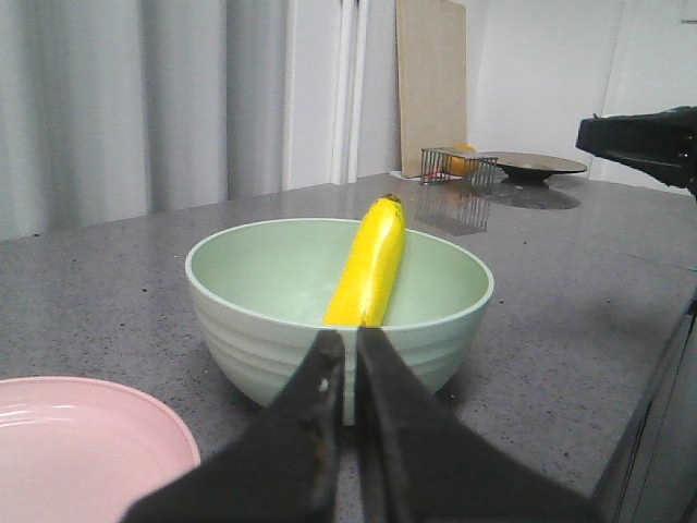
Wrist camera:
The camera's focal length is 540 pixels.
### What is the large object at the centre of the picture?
It is a pale green bowl.

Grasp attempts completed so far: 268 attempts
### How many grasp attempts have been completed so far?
268 attempts

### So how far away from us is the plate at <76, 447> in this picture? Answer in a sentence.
Its depth is about 29.3 centimeters.

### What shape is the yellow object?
The yellow object is elongated and slightly curved.

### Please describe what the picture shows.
The picture shows a pale green bowl holding a yellow banana on a dark speckled surface, with a pink dish at the lower left and a wire basket, an orange round item and a dark dish in the background.

